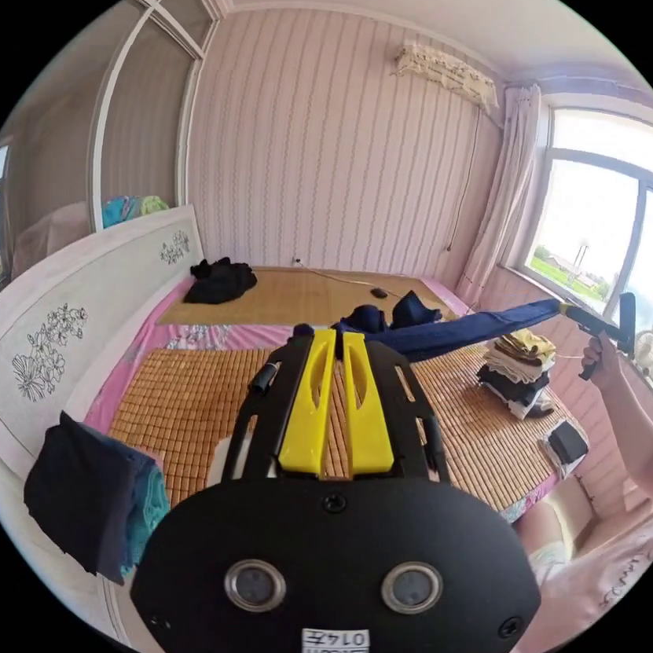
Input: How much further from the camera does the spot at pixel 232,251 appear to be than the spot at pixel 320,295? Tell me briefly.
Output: About 0.27 m.
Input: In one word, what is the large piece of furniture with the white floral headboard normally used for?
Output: Sleeping
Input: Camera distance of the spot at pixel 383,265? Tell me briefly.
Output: Roughly 2.26 m.
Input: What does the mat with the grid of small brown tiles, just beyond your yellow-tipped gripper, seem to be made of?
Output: Bamboo or wood pieces
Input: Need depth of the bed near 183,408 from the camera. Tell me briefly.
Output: 0.72 m or so.
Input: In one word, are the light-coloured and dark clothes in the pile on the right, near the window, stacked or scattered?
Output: Stacked
